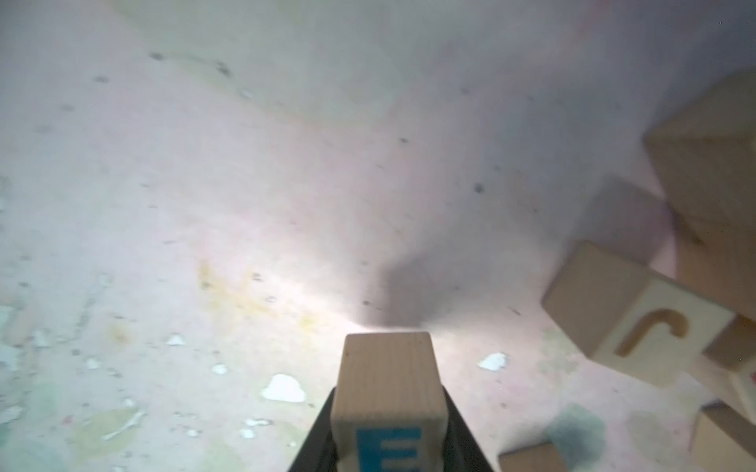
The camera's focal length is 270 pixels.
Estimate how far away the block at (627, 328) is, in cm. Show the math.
True size ≈ 3.1 cm
Opposite edges: (607, 366), (657, 273)
Size in pixels = sqrt((657 - 607)^2 + (366 - 273)^2) = 106 px
Distance from the camera = focal length * true size / size in pixels = 270 * 3.1 / 106 = 7.9 cm
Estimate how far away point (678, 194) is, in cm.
8.8
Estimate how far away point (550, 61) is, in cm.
8.4
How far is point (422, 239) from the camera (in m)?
0.10
